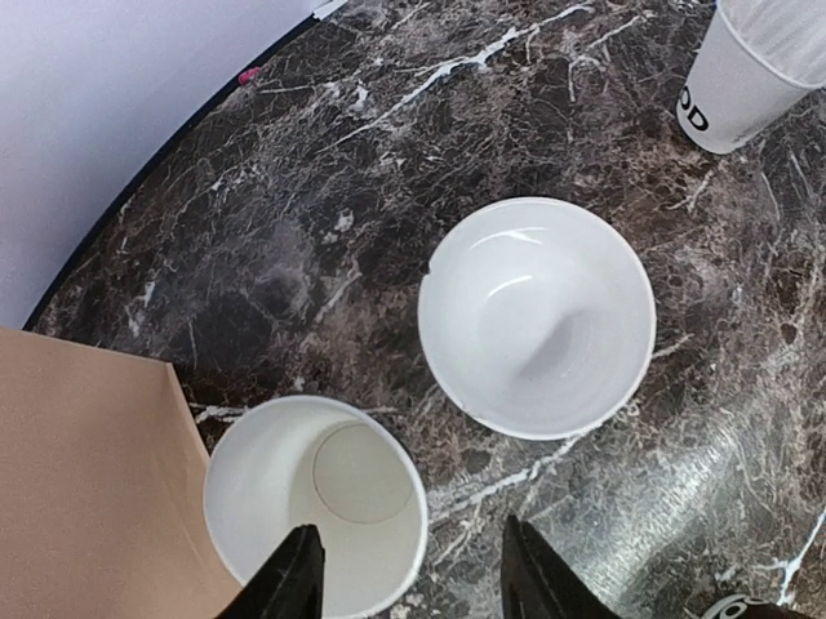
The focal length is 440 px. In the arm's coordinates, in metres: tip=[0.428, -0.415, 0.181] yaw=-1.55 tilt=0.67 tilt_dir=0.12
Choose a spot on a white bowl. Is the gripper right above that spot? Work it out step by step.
White bowl: pixel (537, 316)
Where the gripper would land: (434, 470)
Gap right in the picture ≈ 0.064 m
Gap up in the picture ≈ 0.087 m
Picture right, in the arm's axes = (cos(yaw), sin(yaw)) = (cos(-1.55), sin(-1.55)) = (0.021, -1.000)
Picture up, in the arm's axes = (-sin(yaw), cos(yaw)) = (1.000, 0.021)
Move = gap right × picture right + gap up × picture up = 0.064 × (0.021, -1.000) + 0.087 × (1.000, 0.021) = (0.088, -0.062) m
Target = tip + move = (0.428, -0.415) + (0.088, -0.062) = (0.516, -0.477) m
Length of the move = √(0.088² + (-0.062)²) = 0.108 m
Lined up (within 0.02 m)? 0.108 ≥ 0.02, so no
